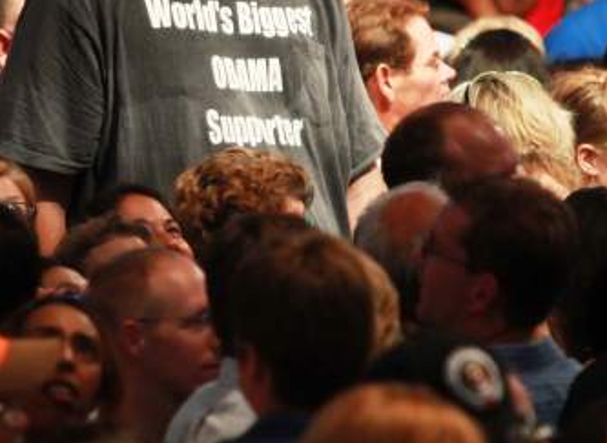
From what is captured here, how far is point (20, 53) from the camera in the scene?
560 inches

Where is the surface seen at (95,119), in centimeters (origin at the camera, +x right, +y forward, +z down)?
(-46, 1419, -23)

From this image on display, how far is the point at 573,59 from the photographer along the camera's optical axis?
1863cm

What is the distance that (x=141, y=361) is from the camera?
41.2ft

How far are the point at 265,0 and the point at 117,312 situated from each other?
73.2 inches

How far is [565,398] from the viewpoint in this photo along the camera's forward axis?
12.4m

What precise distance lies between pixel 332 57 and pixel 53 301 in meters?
2.37

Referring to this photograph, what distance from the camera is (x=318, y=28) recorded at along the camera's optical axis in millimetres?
14441

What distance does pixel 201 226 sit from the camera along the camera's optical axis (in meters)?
13.6

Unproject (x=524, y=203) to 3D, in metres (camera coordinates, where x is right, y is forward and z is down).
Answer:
(0.43, 12.47, -0.04)

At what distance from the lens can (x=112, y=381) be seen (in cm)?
1211

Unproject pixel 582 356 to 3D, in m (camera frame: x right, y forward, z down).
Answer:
(0.61, 14.04, 0.29)

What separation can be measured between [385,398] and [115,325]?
2.81 m

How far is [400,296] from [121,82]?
138 cm

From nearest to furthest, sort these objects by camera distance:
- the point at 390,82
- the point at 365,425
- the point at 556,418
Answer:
the point at 365,425, the point at 556,418, the point at 390,82

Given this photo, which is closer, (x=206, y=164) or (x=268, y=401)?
(x=268, y=401)

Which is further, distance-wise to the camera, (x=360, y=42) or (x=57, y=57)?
(x=360, y=42)

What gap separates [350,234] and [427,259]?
6.41ft

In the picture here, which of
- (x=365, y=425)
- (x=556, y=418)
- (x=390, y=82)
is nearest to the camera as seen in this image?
(x=365, y=425)

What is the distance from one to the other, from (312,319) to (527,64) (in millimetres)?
6463

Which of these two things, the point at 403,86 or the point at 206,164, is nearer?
the point at 206,164

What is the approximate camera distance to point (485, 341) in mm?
12441

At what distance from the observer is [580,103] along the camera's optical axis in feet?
54.7
